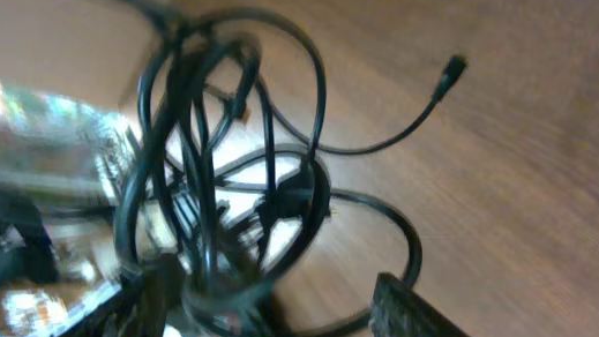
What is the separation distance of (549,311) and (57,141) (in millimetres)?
2660

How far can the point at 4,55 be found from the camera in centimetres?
63.3

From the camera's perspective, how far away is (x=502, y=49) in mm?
373

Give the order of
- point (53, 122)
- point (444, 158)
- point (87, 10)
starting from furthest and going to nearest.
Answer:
point (53, 122)
point (87, 10)
point (444, 158)

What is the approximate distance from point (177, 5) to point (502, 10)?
609mm

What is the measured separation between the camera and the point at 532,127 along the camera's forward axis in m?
0.349

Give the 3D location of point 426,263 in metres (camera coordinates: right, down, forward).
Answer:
(0.126, 0.095, 0.387)

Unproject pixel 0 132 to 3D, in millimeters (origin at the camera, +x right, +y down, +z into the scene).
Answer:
(-1752, -211, 2047)

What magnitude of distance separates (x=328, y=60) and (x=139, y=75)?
1.629 feet

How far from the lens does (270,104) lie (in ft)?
1.785

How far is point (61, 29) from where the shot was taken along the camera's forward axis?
66.1 cm

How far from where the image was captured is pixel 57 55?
686 millimetres

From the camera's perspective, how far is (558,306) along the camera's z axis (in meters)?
0.323

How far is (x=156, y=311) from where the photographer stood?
86mm

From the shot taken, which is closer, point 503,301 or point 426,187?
point 503,301

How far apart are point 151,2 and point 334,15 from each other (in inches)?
17.07

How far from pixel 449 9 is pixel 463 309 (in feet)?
1.003

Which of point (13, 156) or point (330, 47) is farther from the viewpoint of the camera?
point (13, 156)

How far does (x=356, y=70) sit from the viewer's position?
1.530 ft

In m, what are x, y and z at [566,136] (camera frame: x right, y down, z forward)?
(0.226, -0.027, 0.334)

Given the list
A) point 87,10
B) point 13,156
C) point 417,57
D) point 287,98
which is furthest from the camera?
point 13,156

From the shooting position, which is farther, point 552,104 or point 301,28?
point 301,28
